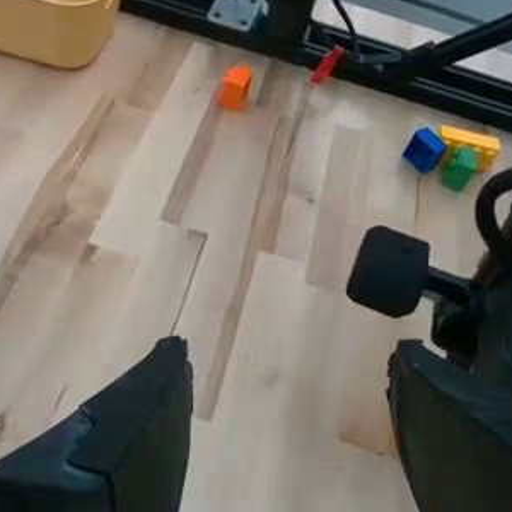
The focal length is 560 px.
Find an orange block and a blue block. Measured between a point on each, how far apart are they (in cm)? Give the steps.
Orange block: at (239, 75), depth ≈ 55.8 cm
Blue block: at (425, 151), depth ≈ 55.3 cm
Offset in the image plane ≈ 20.1 cm
Depth offset = 55.8 - 55.3 = 0.5 cm
Distance = √(offset in the image plane² + depth offset²) = √(20.1² + 0.5²) = 20.1 cm
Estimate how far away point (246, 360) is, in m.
0.402
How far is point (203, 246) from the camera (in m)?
0.456
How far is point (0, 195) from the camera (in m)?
0.447
